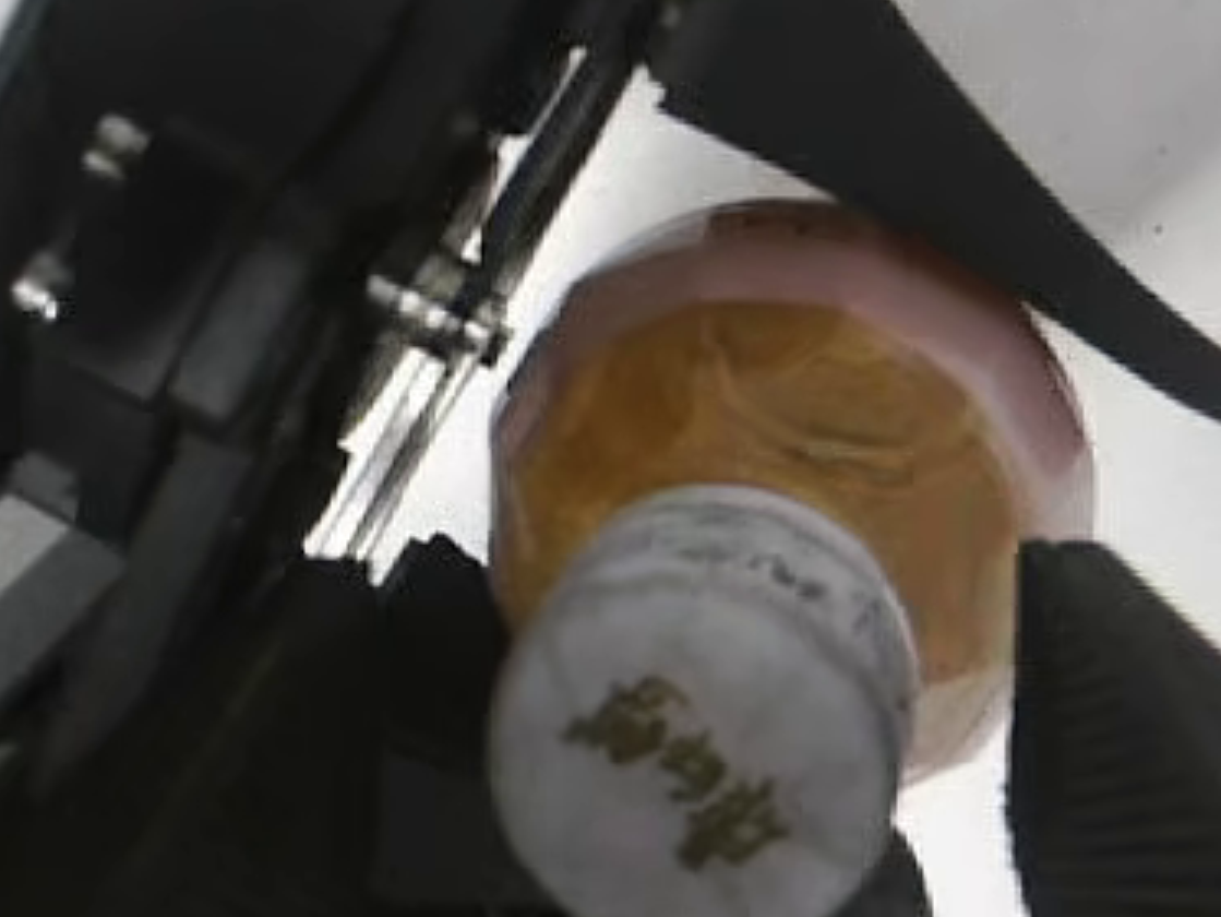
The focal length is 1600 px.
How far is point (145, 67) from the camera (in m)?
0.13
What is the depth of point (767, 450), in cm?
14.2
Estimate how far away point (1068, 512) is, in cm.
15.4
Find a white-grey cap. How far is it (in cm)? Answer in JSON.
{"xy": [708, 689], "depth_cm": 10.5}
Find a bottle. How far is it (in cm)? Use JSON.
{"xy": [787, 443], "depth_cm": 14.2}
